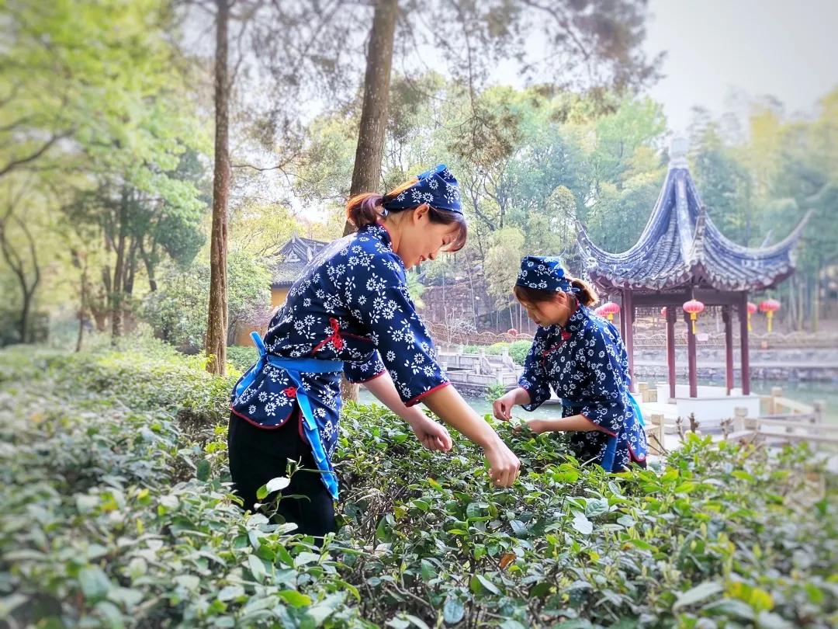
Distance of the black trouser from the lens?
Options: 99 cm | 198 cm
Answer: 198 cm
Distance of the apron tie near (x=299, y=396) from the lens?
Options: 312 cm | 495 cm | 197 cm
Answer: 197 cm
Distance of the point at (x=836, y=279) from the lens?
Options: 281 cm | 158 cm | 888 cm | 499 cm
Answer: 158 cm
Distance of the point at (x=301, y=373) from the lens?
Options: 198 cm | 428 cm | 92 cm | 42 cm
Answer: 198 cm
